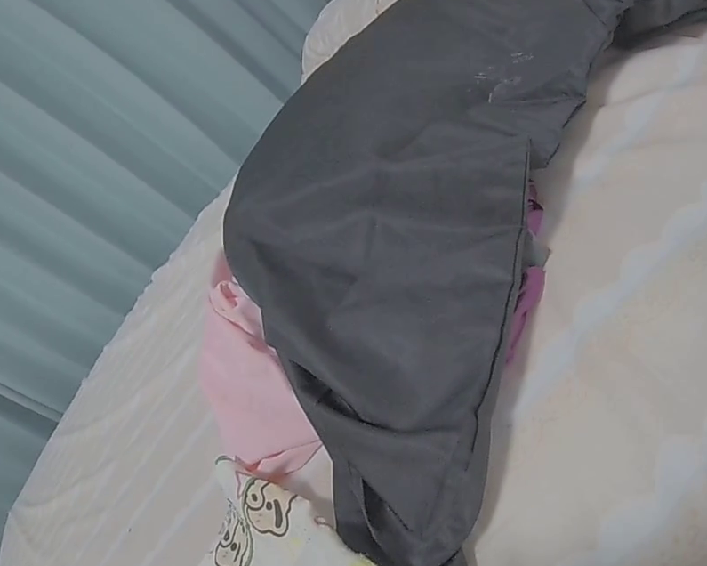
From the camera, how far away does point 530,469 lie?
0.539 ft

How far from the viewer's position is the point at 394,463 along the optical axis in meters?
0.174

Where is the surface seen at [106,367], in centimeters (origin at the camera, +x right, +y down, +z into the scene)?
(-54.9, 16.2, 94.1)

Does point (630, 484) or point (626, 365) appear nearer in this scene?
point (630, 484)

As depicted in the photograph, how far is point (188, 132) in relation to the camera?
4.249 ft

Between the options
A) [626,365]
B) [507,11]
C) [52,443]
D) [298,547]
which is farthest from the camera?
[52,443]

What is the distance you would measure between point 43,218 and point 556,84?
1.360 m

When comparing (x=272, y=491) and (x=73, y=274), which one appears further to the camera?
(x=73, y=274)

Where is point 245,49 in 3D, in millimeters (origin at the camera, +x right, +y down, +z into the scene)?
(-308, -691, 1328)

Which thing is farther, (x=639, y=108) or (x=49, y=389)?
(x=49, y=389)

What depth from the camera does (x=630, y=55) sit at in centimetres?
28.3

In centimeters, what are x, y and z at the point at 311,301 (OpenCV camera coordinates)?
(-2.0, 0.9, 22.9)

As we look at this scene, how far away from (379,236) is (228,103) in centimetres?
123.9

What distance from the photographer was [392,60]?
0.339m

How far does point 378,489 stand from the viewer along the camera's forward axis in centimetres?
18.1

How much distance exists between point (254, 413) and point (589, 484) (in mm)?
199

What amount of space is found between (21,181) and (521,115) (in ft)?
4.459

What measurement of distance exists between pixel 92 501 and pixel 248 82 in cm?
117.0

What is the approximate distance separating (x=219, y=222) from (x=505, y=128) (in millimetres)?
666

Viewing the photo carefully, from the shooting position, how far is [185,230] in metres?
1.356

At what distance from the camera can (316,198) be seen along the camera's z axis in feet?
0.865

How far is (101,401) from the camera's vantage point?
78.9cm

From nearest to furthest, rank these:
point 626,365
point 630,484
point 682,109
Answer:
point 630,484 < point 626,365 < point 682,109
